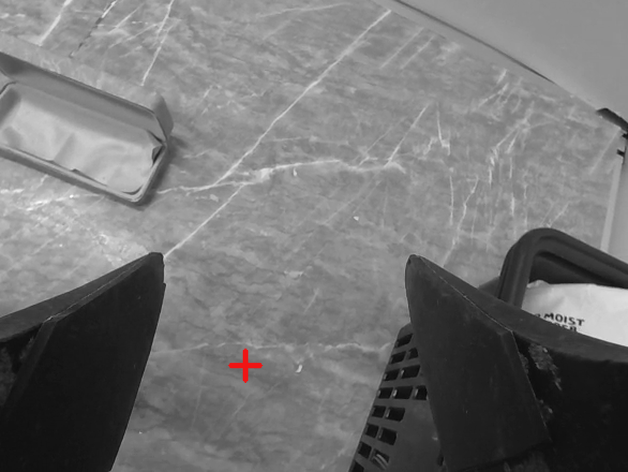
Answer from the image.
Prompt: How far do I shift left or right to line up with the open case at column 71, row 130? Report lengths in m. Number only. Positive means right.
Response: -0.211

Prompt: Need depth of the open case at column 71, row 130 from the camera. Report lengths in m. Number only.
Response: 0.395

